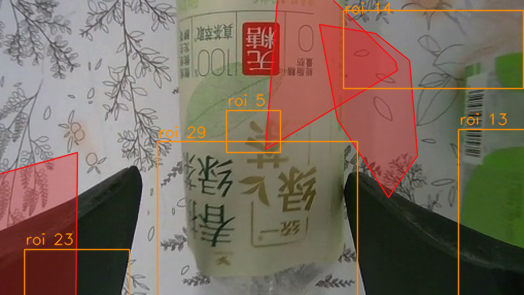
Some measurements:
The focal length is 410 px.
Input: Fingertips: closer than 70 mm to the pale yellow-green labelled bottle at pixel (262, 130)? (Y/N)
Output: Y.
